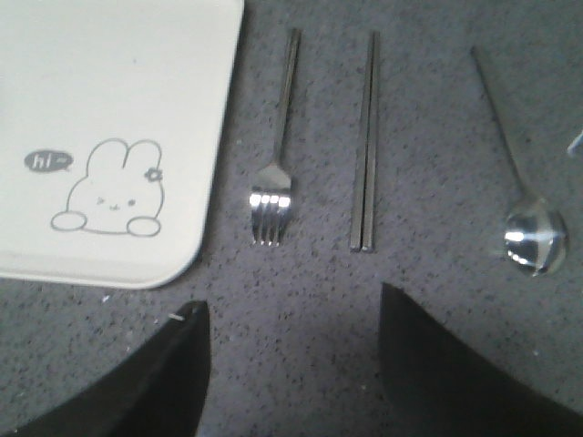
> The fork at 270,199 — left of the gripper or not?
Yes
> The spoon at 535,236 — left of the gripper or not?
No
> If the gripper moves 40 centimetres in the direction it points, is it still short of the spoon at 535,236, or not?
No
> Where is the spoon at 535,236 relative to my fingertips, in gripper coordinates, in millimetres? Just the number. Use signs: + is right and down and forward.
143, 40, 150
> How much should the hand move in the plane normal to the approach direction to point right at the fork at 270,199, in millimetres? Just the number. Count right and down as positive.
-16, 23
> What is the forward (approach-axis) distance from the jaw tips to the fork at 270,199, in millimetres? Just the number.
168
